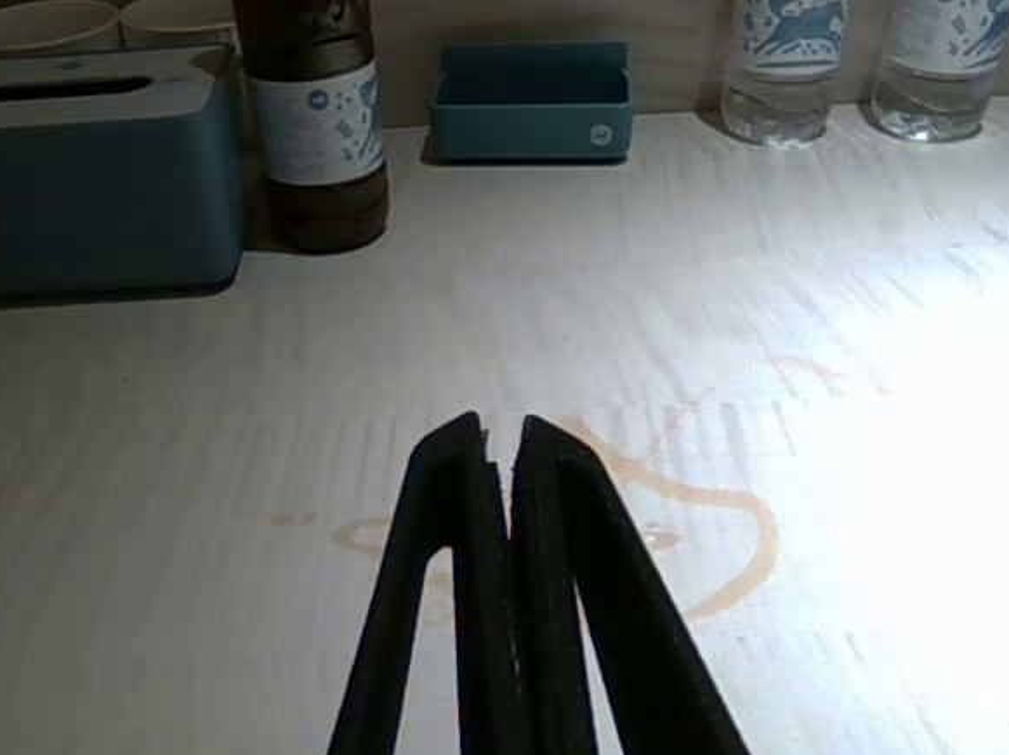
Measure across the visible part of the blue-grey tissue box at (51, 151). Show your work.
Physical size ≈ 12.1 cm
Edges: (45, 60), (62, 297)
Size in the image = √((62 − 45)² + (297 − 60)²) = 238 px
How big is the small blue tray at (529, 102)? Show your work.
Physical size ≈ 11.8 cm
Edges: (433, 102), (633, 102)
Size in the image = 633 − 433 = 200 px
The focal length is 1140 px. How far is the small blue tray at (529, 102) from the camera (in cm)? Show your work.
Distance from the camera = focal length × physical size / size in the image = 1140 × 11.8 / 200 = 67.3 cm
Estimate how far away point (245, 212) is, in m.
0.602
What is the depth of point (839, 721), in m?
0.332
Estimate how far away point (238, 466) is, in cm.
45.0
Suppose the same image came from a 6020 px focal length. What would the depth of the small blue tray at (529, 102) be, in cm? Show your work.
Distance from the camera = focal length × physical size / size in the image = 6020 × 11.8 / 200 = 355.2 cm
